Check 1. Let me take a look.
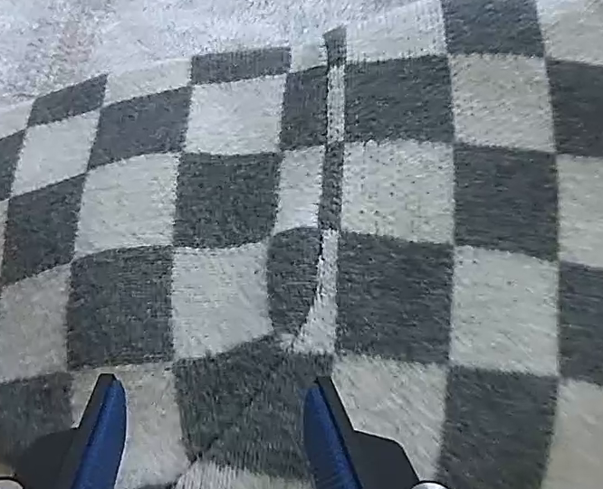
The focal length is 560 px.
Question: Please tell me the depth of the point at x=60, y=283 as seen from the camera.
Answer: Approximately 209 millimetres.

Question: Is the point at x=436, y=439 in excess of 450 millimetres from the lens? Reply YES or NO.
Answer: NO

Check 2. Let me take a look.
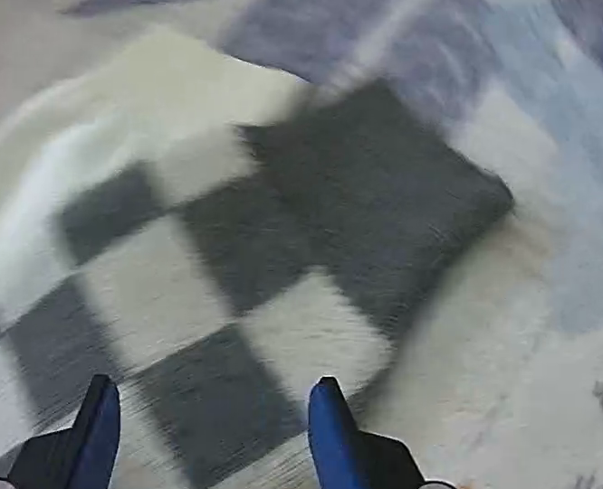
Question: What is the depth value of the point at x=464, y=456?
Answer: 166 millimetres, roughly.

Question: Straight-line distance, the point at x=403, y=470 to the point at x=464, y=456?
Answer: approx 87 millimetres

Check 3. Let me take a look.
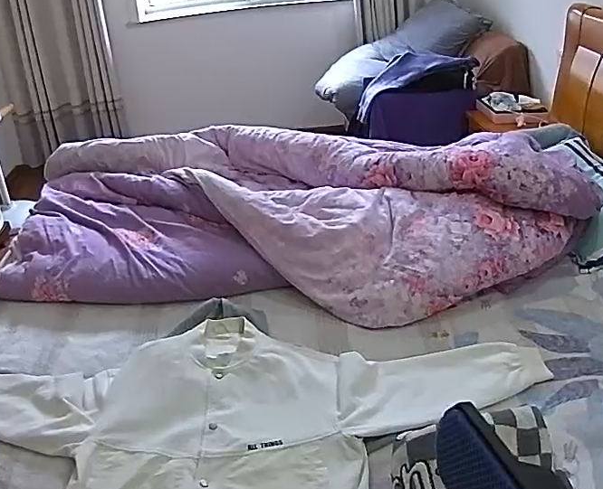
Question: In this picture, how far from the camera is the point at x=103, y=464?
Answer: 804 millimetres.

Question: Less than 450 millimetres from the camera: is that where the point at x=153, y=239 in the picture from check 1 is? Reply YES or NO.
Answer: YES

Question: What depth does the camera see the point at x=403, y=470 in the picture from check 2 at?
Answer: Depth: 91 millimetres.

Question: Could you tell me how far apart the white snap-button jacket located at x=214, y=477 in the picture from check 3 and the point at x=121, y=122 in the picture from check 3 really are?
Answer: I'd say 2860 millimetres.

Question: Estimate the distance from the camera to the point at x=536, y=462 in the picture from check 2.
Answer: It's roughly 162 millimetres from the lens.

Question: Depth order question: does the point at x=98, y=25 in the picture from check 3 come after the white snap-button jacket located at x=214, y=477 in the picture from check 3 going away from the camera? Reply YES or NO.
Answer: YES

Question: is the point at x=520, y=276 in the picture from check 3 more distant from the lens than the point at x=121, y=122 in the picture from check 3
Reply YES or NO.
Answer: NO

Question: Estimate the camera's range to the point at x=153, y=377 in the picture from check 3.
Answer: 971 millimetres.

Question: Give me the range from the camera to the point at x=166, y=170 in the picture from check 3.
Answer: About 1629 millimetres from the camera.

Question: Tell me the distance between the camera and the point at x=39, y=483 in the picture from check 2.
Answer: Roughly 78 millimetres from the viewpoint.

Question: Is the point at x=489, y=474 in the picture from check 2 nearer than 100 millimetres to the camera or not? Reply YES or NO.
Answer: NO

